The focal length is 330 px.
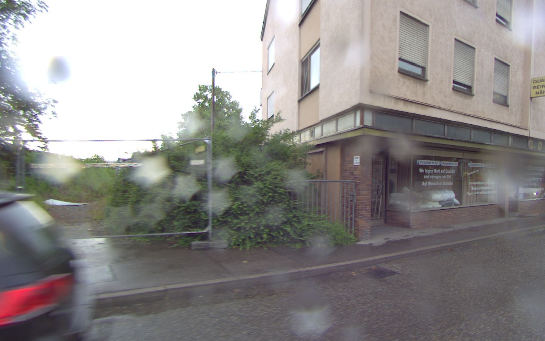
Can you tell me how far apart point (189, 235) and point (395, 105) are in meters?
5.63

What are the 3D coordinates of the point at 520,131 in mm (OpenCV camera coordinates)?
(9727, -1476, 12646)

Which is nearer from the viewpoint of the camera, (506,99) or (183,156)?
(183,156)

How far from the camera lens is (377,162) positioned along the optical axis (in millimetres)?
11403

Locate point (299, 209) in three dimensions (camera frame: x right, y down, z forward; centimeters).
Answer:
(60, 84, 740)

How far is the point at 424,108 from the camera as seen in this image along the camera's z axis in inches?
344

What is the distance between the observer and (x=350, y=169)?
7923mm

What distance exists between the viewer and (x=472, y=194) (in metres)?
12.7

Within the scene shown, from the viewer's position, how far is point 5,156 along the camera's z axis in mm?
12450

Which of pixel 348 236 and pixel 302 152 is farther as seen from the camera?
pixel 302 152

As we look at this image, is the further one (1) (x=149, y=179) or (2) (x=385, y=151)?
(2) (x=385, y=151)

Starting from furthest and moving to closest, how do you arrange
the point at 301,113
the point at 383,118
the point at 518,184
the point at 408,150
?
1. the point at 518,184
2. the point at 301,113
3. the point at 408,150
4. the point at 383,118

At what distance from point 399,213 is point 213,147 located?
5480 mm

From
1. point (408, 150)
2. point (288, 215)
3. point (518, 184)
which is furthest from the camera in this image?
point (518, 184)

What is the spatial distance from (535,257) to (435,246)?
1.80 m

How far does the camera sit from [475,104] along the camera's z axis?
10.9 metres

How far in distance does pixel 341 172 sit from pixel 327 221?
1.56 m

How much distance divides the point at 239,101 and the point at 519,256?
289 inches

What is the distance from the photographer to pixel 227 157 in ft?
23.6

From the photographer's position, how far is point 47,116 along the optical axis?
1484cm

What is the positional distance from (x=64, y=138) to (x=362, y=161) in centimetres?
615

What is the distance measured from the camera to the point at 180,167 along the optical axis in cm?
698

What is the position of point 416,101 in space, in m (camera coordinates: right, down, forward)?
(3.77, -1.74, 8.55)
